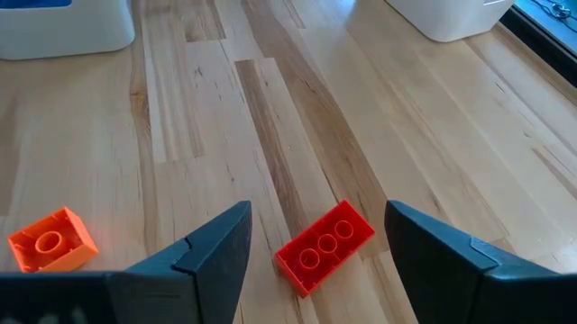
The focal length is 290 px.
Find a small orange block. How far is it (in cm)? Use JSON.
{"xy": [52, 247], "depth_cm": 17.6}
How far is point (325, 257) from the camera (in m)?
0.19
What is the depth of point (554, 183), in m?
0.27
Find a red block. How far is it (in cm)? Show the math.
Position in the image: (315, 253)
Opposite edges: (288, 277), (359, 214)
Span in the image = √((359 − 288)² + (277 − 214)²) = 95 px
Actual span ≈ 6.5 cm
Depth = focal length × actual span / span in the image = 290 × 6.5 / 95 = 19.8 cm
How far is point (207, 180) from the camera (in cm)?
22.7
